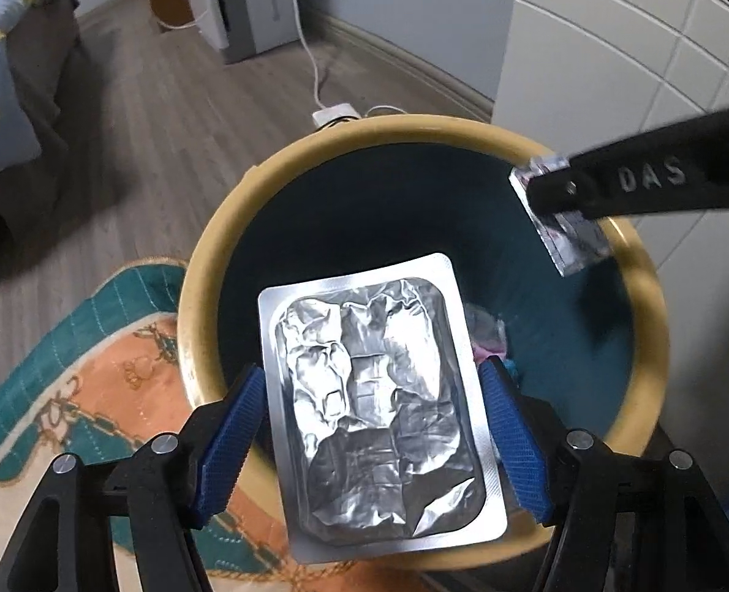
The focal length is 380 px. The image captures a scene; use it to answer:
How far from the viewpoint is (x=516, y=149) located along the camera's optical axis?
0.732 feet

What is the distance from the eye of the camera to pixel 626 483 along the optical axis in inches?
2.44

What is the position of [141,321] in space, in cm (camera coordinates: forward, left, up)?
(19.8, 13.3, -1.7)

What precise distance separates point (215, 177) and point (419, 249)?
454mm

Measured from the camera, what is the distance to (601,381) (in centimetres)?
18.7

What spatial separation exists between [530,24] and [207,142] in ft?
2.02

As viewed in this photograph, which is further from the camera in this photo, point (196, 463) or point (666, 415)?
point (666, 415)

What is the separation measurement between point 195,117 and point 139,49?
2.636 ft

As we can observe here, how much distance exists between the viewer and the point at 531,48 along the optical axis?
286 millimetres

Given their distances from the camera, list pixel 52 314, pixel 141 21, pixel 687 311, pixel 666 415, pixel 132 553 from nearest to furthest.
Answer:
pixel 132 553, pixel 687 311, pixel 666 415, pixel 52 314, pixel 141 21

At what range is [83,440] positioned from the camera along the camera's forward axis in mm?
159

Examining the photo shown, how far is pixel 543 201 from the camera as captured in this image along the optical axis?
143 mm

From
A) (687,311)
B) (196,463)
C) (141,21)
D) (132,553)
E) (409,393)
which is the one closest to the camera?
(196,463)

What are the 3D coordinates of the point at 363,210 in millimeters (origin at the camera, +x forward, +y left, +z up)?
(272, 1, 63)

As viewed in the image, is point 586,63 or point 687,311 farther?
point 687,311

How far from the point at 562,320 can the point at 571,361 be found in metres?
0.03

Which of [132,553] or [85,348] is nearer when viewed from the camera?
[132,553]

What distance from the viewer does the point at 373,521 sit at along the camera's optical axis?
0.327 feet

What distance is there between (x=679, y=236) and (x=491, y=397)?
0.29 metres

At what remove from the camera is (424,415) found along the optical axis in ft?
0.35

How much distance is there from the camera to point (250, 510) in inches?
5.80

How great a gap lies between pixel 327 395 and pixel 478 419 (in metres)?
0.05

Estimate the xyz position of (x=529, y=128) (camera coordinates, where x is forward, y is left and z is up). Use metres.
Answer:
(0.356, -0.181, 0.181)
